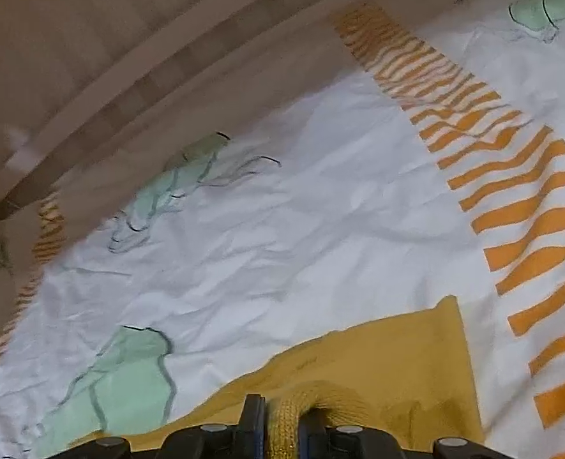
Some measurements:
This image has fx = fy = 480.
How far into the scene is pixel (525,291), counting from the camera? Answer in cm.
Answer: around 24.0 cm
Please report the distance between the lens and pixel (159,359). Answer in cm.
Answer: around 37.4 cm
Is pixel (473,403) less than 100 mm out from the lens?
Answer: no
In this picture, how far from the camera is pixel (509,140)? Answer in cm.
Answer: around 35.1 cm
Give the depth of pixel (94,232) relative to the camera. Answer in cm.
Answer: around 91.2 cm
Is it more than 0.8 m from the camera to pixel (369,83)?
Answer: no
